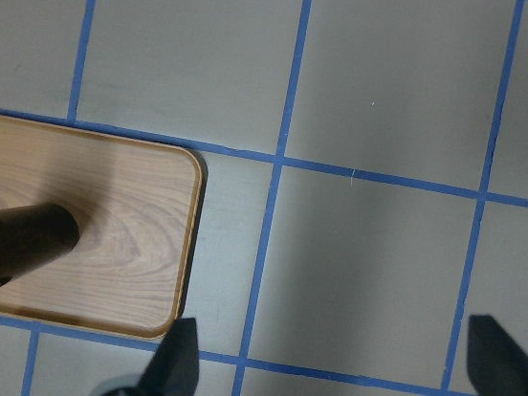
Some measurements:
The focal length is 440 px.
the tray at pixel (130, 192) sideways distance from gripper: 0.20m to the left
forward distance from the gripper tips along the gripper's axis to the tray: 0.35m
